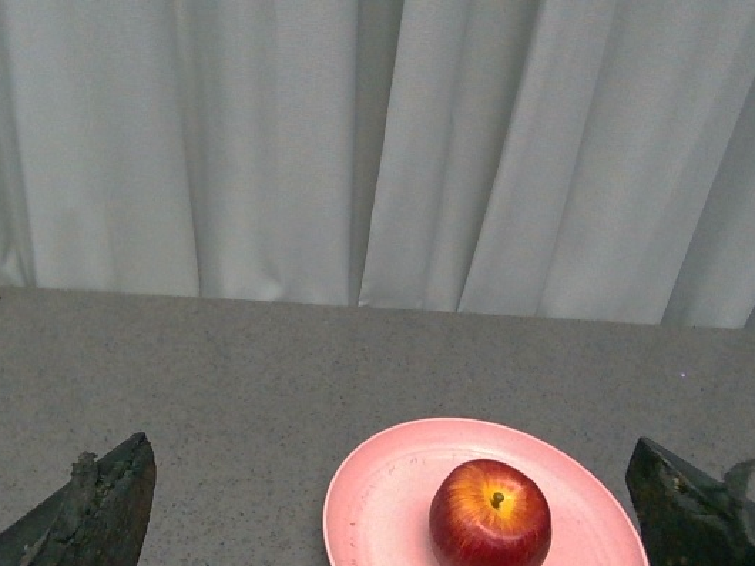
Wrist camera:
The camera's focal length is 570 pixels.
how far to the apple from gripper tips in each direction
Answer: right by 9 cm, down by 20 cm and forward by 17 cm
